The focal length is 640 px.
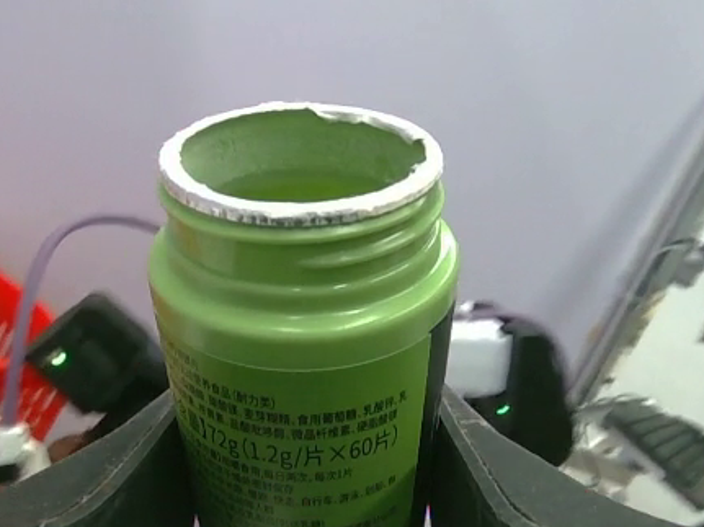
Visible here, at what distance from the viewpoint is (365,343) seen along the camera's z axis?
88mm

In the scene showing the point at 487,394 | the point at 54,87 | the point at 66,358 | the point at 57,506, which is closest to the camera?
the point at 57,506

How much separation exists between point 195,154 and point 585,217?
2.697 ft

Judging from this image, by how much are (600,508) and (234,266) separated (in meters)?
0.06

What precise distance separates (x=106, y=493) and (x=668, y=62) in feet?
2.98

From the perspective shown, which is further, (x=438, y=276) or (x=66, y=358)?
(x=66, y=358)

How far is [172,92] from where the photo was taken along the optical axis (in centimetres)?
74.2

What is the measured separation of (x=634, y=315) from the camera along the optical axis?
34.72 inches

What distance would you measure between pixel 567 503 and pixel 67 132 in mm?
767

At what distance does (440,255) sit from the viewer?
0.321 ft

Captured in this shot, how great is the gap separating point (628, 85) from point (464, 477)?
839 mm

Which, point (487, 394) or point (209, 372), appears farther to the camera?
point (487, 394)

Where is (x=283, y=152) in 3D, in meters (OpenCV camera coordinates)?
(-0.012, -0.019, 0.112)

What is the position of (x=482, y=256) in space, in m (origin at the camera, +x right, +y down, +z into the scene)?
(0.172, -0.007, 0.850)

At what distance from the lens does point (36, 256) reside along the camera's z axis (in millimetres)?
743

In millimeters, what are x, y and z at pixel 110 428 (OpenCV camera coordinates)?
(-167, 114, 431)

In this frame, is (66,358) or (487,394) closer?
(66,358)

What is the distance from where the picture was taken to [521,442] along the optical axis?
0.50 metres

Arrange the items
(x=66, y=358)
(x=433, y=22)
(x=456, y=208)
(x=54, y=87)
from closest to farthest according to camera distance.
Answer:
1. (x=66, y=358)
2. (x=54, y=87)
3. (x=433, y=22)
4. (x=456, y=208)

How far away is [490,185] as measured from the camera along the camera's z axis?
831 mm

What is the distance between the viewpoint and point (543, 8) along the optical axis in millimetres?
792

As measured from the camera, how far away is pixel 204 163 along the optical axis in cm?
10.4

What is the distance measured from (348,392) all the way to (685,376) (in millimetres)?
4007
